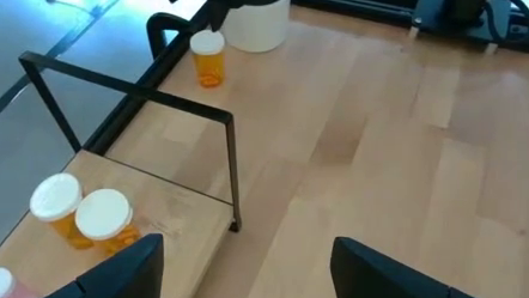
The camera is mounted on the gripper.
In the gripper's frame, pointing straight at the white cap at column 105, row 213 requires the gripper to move down.
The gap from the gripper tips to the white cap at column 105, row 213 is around 23 centimetres.
